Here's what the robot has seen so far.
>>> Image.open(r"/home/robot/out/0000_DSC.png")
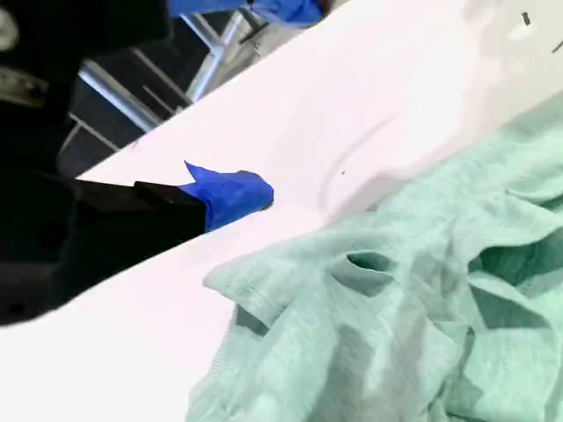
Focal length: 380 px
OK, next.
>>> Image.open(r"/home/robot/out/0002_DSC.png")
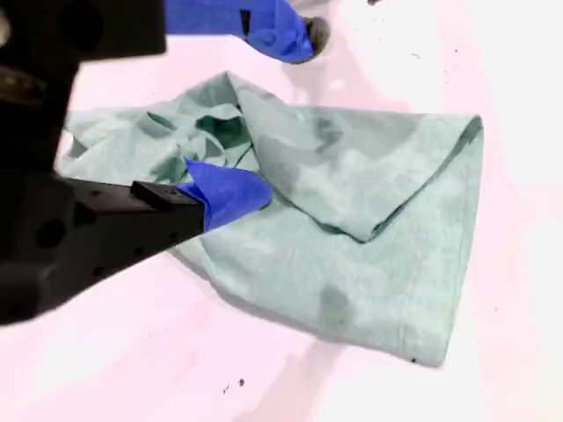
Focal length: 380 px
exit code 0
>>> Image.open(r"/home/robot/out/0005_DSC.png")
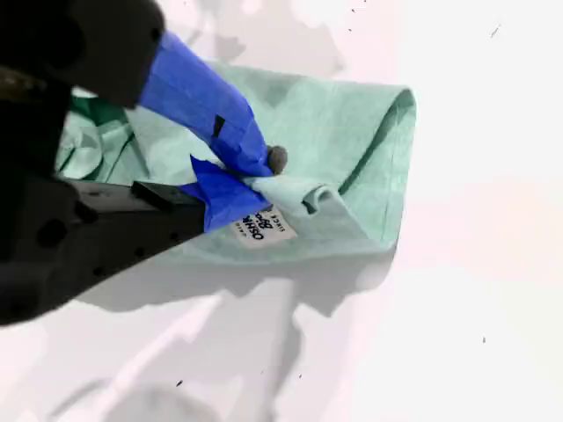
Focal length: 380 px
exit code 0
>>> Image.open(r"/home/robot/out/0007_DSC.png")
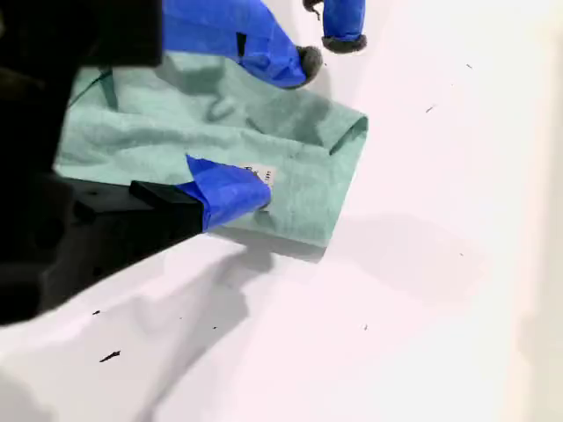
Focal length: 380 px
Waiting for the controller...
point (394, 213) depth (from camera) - 188 mm
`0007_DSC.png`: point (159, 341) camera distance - 152 mm
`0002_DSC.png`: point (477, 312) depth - 152 mm
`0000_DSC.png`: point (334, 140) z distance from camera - 211 mm
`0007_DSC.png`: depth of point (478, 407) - 158 mm
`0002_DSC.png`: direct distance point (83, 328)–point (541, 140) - 249 mm
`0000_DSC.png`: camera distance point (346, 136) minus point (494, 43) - 36 mm
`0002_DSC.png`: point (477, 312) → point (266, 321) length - 87 mm
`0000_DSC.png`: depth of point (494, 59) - 163 mm
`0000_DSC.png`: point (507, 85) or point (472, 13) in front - point (507, 85)
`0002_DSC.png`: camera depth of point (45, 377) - 178 mm
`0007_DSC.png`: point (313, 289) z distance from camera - 167 mm
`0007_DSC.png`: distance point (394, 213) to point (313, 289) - 58 mm
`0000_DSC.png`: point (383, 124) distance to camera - 190 mm
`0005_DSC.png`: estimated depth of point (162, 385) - 149 mm
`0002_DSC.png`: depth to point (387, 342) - 147 mm
